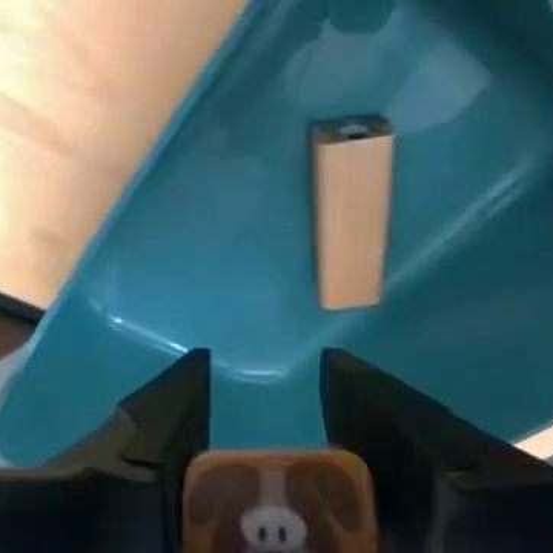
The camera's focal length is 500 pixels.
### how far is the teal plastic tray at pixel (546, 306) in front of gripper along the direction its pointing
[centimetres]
4.8

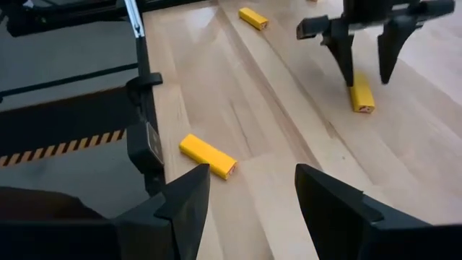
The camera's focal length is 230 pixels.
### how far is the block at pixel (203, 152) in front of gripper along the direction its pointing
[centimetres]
16.1

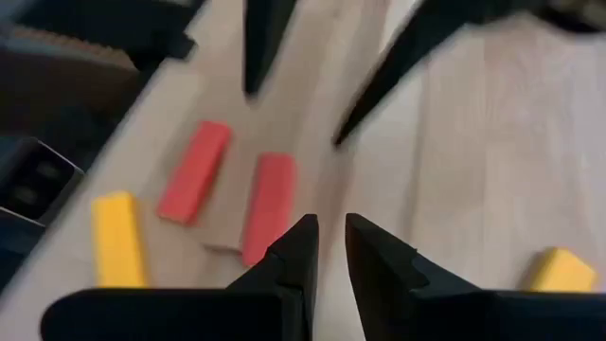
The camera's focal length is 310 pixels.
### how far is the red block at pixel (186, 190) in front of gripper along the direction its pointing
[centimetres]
8.6

